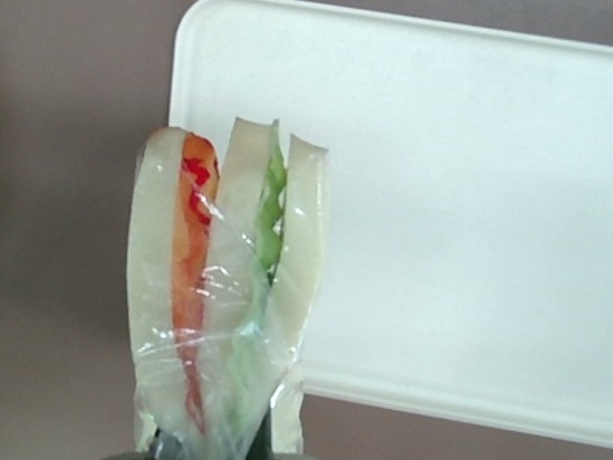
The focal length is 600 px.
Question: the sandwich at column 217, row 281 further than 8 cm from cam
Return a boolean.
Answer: True

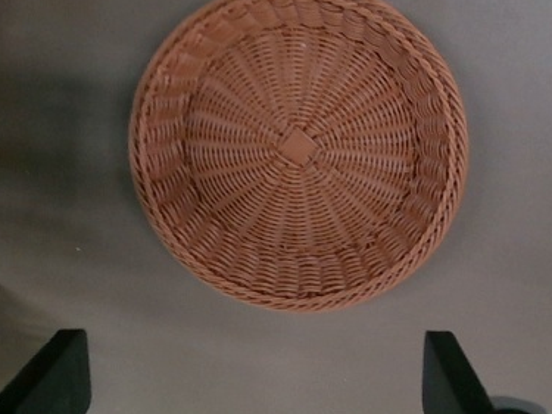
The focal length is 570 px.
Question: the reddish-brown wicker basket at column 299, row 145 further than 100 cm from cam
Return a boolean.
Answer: False

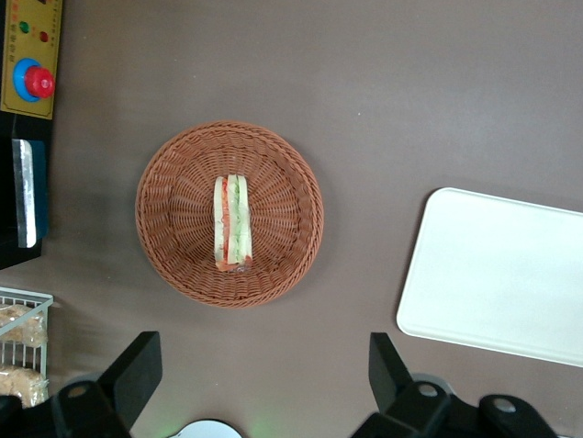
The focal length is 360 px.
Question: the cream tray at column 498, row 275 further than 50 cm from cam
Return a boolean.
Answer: True

